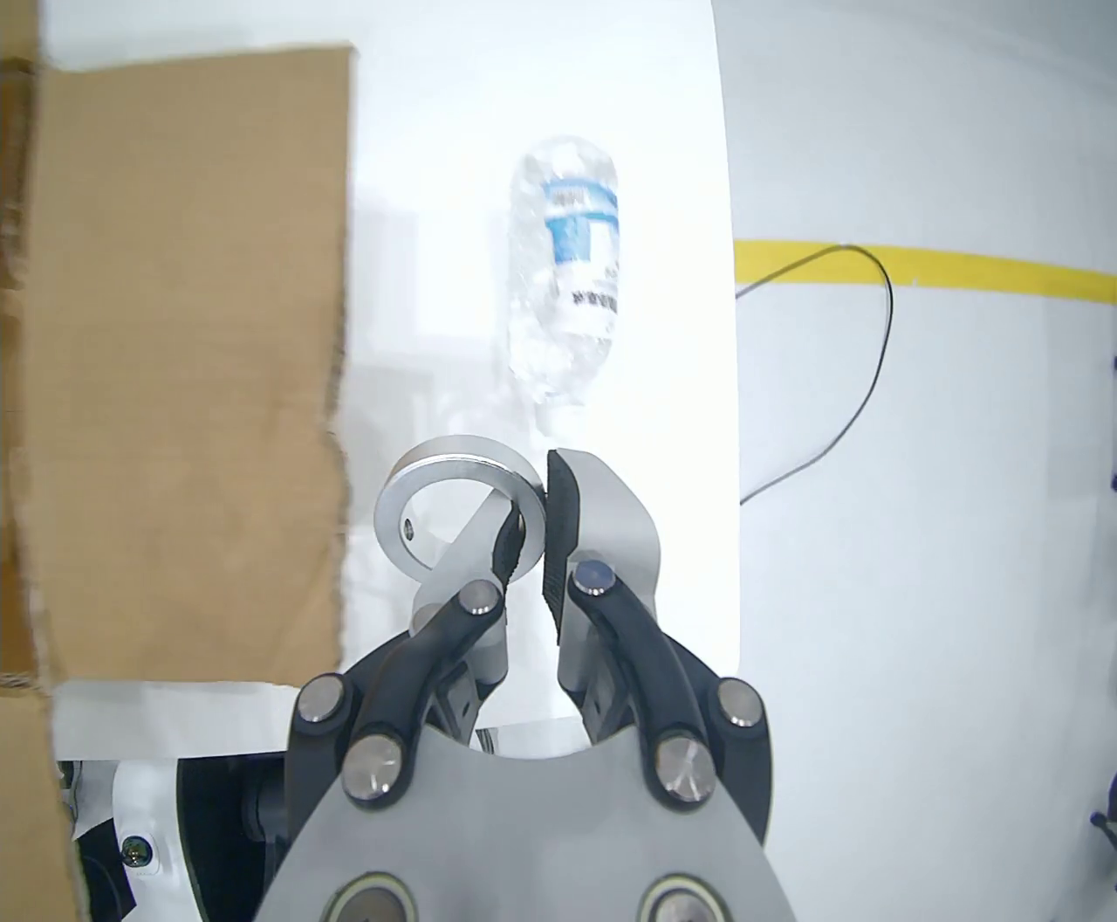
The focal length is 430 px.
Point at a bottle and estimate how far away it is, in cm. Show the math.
Position in the image: (564, 235)
Edge pixels: (560, 428), (566, 137)
Size in the image = sqrt((566 - 560)**2 + (428 - 137)**2) = 291 px
Real size ~ 18.0 cm
Depth = focal length * real size / size in the image = 430 * 18.0 / 291 = 26.6 cm
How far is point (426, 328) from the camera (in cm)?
30.6
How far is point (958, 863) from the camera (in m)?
1.132
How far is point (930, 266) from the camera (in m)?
1.023
